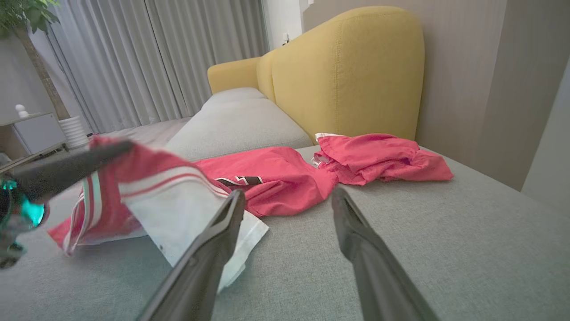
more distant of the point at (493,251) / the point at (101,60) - The point at (101,60).
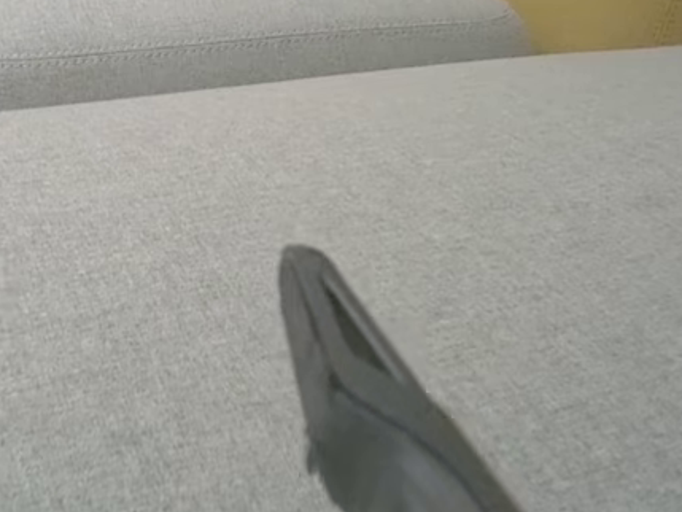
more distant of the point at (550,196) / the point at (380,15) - The point at (380,15).
